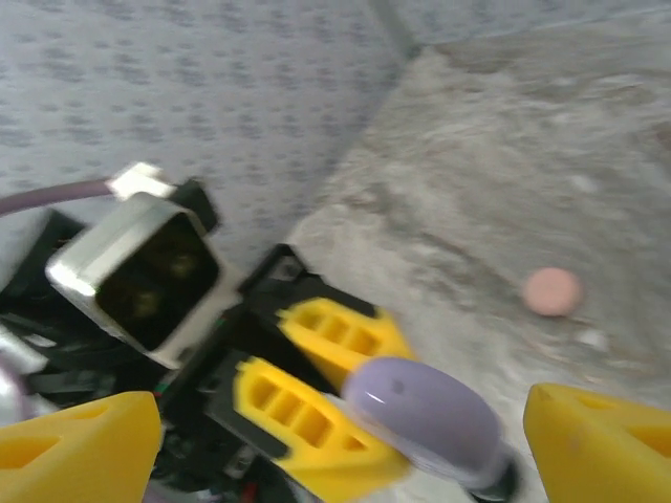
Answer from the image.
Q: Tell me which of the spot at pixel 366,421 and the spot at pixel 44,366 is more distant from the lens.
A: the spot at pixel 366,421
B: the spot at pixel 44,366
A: B
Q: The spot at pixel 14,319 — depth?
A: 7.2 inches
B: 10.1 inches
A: A
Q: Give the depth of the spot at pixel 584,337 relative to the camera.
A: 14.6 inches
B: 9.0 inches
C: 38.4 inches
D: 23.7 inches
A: A
